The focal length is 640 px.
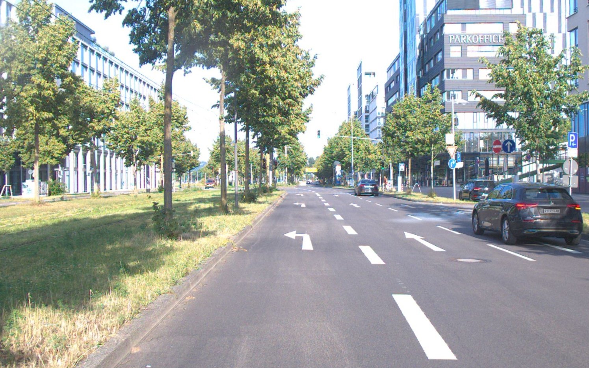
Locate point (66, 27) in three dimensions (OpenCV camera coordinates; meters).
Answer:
(-12.30, -8.08, 34.73)

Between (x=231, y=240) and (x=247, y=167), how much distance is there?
19.8 metres

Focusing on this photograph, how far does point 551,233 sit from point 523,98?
10.3 meters

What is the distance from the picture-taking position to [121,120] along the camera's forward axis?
171 feet

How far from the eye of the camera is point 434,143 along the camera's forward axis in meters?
44.7

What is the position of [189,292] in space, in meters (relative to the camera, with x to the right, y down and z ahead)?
(-1.34, 1.32, 8.23)

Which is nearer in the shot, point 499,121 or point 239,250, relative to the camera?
point 239,250

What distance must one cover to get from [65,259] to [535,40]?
19.8 metres

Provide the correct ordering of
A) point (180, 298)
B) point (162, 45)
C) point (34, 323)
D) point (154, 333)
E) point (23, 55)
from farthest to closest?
point (23, 55) → point (162, 45) → point (180, 298) → point (154, 333) → point (34, 323)

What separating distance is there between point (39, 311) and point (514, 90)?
2010 centimetres

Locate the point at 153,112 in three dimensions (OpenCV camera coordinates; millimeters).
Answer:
(-13604, -6531, 61605)

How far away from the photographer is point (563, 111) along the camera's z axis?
2253 cm

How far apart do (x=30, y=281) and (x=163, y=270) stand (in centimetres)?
179

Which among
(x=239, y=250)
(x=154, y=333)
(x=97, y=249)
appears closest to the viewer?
(x=154, y=333)

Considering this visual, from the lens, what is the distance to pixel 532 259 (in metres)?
12.2

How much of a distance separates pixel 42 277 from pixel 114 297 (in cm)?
230

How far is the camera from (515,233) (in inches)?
578

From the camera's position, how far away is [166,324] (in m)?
6.67

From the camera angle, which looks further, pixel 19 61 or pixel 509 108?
pixel 19 61

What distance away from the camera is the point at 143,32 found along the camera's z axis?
49.1 feet

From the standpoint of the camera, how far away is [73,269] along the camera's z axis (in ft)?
32.1

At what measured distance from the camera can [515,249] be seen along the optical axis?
1400 cm

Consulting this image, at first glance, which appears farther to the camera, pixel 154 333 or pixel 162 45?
pixel 162 45
